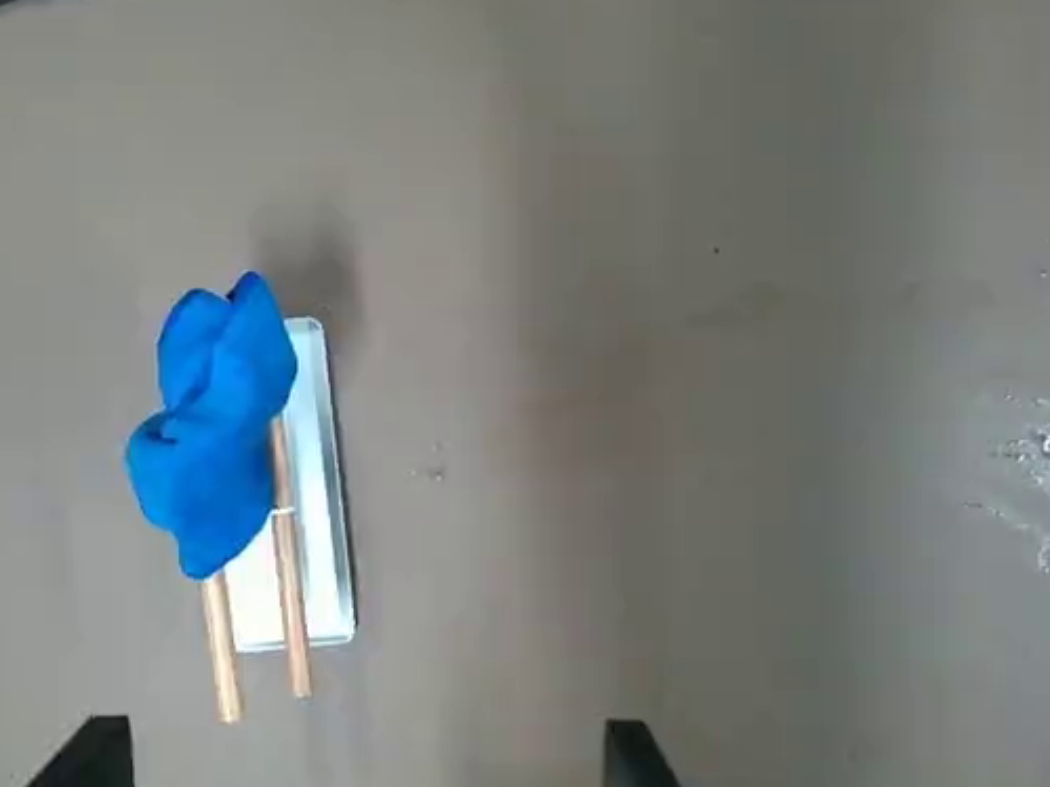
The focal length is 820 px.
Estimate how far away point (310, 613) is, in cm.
61.0
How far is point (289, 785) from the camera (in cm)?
63.2
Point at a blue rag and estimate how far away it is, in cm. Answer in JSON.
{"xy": [198, 466], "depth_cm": 43.1}
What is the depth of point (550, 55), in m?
0.566
